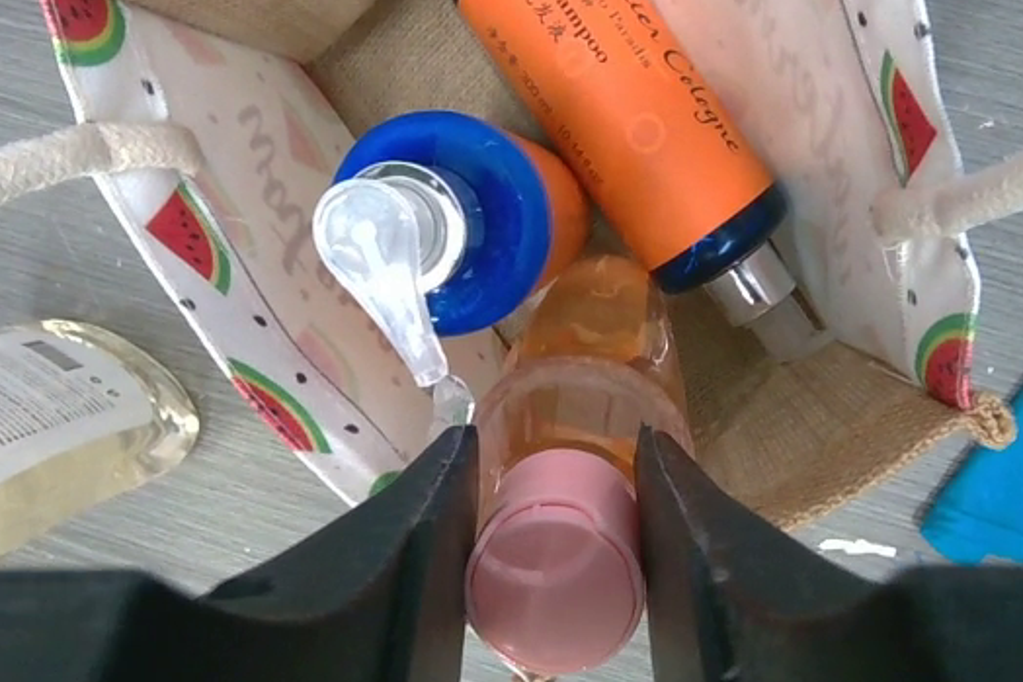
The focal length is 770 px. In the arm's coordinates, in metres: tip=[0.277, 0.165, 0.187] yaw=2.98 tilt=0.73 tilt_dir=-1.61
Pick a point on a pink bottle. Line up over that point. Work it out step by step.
Pink bottle: pixel (553, 579)
Where the gripper would land: (556, 444)
Error right in the image: about 0.005 m
Error up in the image: about -0.010 m
Image right, in the arm's axes = (cos(yaw), sin(yaw)) = (cos(2.98), sin(2.98)) = (-0.987, 0.161)
Image up, in the arm's axes = (-sin(yaw), cos(yaw)) = (-0.161, -0.987)
Move = error right * image right + error up * image up = 0.005 * (-0.987, 0.161) + (-0.010) * (-0.161, -0.987) = (-0.003, 0.011) m
Target = tip + move = (0.277, 0.165) + (-0.003, 0.011) = (0.274, 0.176) m
Length of the move = sqrt((-0.003)^2 + 0.011^2) = 0.011 m
Lined up to begin with (within 0.02 m)? 0.011 < 0.02, so yes
